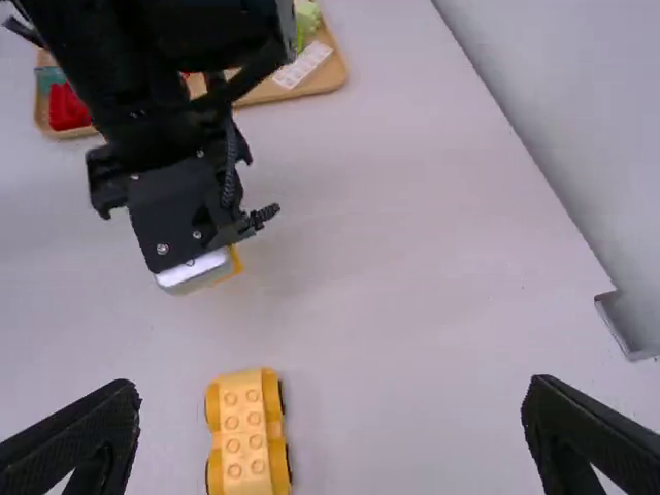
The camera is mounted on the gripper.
**Find the real distance, not the image one, between the spot at (276,321) and the spot at (615,205). Give it in centimeters.**
Around 35.9 cm

**Can you tell how far the spot at (342,383) is from the camera, in centimeters?**
Around 34.3 cm

**Tell me the distance between the spot at (123,228) and the spot at (131,166). Give it in centimeters.**
Around 19.3 cm

**How far away from the viewer does the spot at (324,110) sit, in centimeters?**
Around 50.0 cm

